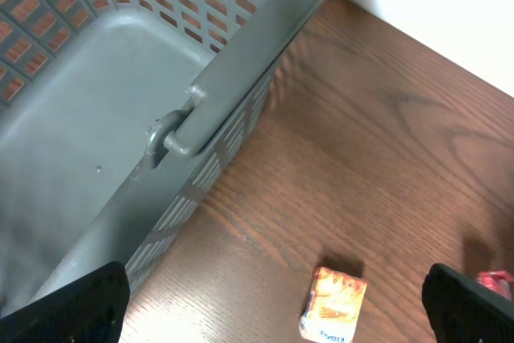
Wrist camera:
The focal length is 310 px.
Query: From the wrist cam's point of view, where is the orange box near (330,318) relative to the gripper's aim, horizontally and vertically?
Result: 58 millimetres right and 207 millimetres down should do it.
Query: Am I, at my fingertips, closer than 500 millimetres to the grey basket near (111,112)?
Result: yes
Query: how far ahead of the gripper tips is the orange box near (330,318) along its axis
Result: The orange box near (330,318) is 151 millimetres ahead.
